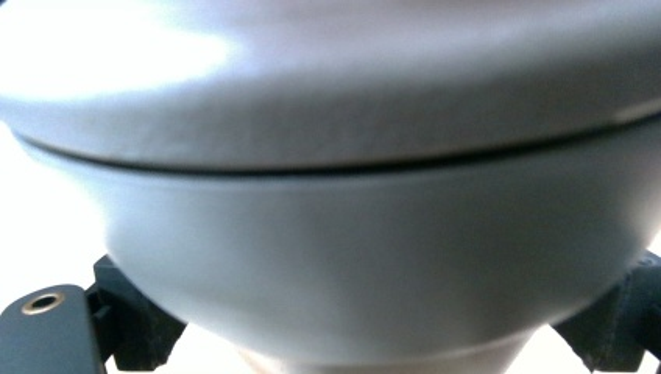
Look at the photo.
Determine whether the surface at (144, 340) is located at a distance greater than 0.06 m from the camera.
Yes

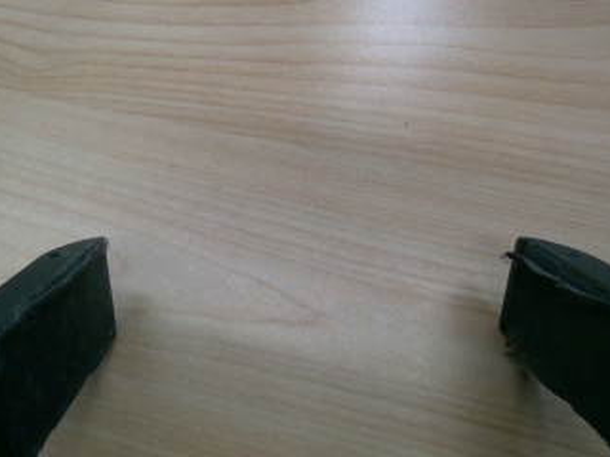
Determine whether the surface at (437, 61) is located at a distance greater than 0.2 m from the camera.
No

